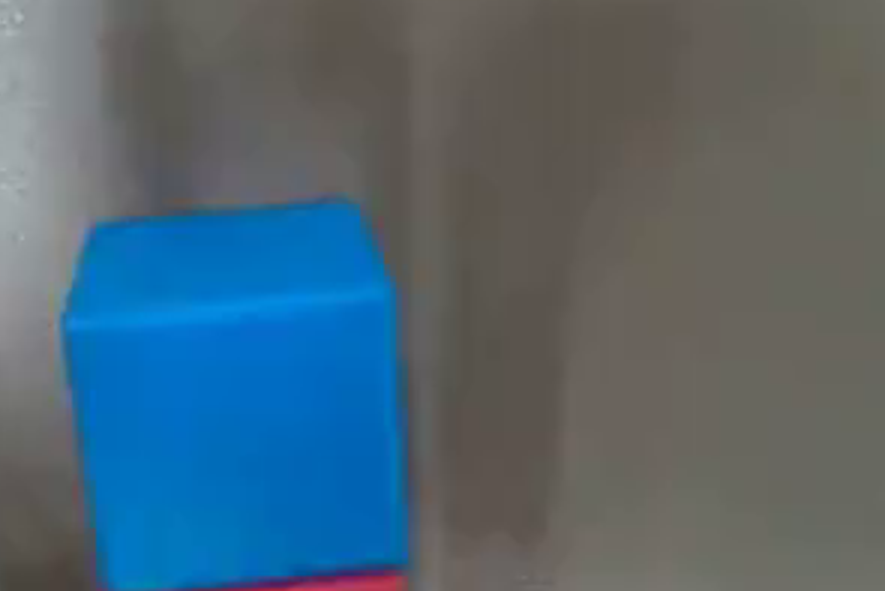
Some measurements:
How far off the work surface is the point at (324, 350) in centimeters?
3.5 centimetres
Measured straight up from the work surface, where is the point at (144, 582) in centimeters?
3.5 centimetres
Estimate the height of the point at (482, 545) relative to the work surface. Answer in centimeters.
0.0 centimetres
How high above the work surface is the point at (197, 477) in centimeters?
3.5 centimetres
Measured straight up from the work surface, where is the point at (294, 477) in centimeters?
3.5 centimetres
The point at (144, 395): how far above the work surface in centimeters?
3.5 centimetres
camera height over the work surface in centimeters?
15.0 centimetres
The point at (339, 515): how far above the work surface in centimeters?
3.5 centimetres
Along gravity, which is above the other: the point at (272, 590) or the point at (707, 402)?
the point at (272, 590)
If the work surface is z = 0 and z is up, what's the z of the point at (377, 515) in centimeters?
3.4 centimetres
